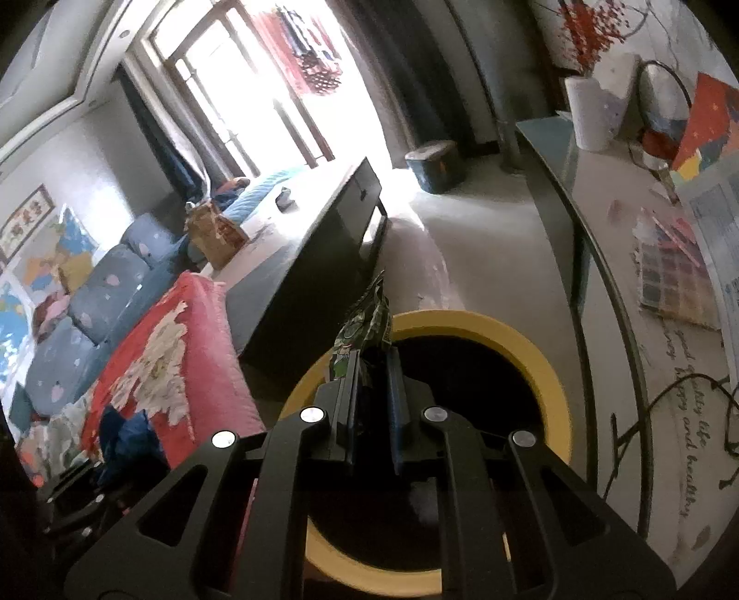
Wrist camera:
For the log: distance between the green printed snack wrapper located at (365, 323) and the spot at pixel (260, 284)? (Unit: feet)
2.2
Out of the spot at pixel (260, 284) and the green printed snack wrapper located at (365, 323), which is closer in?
green printed snack wrapper located at (365, 323)
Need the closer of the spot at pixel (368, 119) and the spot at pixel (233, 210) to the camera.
spot at pixel (233, 210)
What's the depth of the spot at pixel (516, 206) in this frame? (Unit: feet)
3.8
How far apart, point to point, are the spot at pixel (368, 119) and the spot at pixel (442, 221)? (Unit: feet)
5.3
